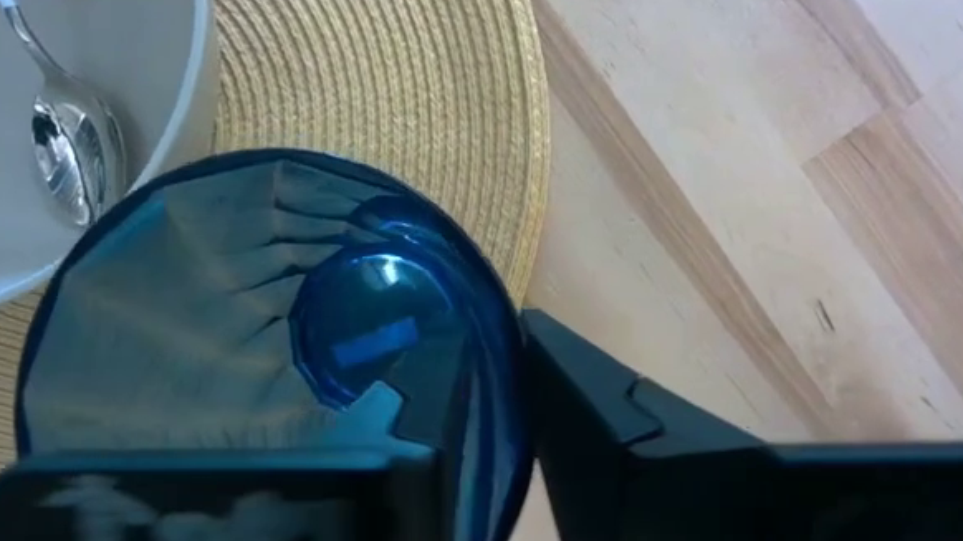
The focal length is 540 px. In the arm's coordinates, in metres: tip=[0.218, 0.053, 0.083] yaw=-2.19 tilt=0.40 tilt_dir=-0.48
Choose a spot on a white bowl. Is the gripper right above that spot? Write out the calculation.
White bowl: pixel (114, 4)
Spot straight below the gripper: (504, 338)
Error right in the image ≈ -0.142 m
Error up in the image ≈ 0.111 m
Image right, in the arm's axes = (cos(yaw), sin(yaw)) = (cos(-2.19), sin(-2.19)) = (-0.580, -0.814)
Image up, in the arm's axes = (-sin(yaw), cos(yaw)) = (0.814, -0.580)
Move = error right × image right + error up × image up = -0.142 × (-0.580, -0.814) + 0.111 × (0.814, -0.580) = (0.173, 0.051) m
New position = tip + move = (0.218, 0.053) + (0.173, 0.051) = (0.391, 0.104) m
Distance to move = √(0.173² + 0.051²) = 0.180 m
Lined up (within 0.02 m)? 0.180 ≥ 0.02, so no
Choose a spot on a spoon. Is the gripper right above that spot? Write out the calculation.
Spoon: pixel (78, 143)
Spot straight below the gripper: (504, 338)
Error right in the image ≈ -0.147 m
Error up in the image ≈ 0.057 m
Image right, in the arm's axes = (cos(yaw), sin(yaw)) = (cos(-2.19), sin(-2.19)) = (-0.580, -0.814)
Image up, in the arm's axes = (-sin(yaw), cos(yaw)) = (0.814, -0.580)
Move = error right × image right + error up × image up = -0.147 × (-0.580, -0.814) + 0.057 × (0.814, -0.580) = (0.132, 0.087) m
New position = tip + move = (0.218, 0.053) + (0.132, 0.087) = (0.350, 0.140) m
Distance to move = √(0.132² + 0.087²) = 0.158 m
Lined up (within 0.02 m)? 0.158 ≥ 0.02, so no
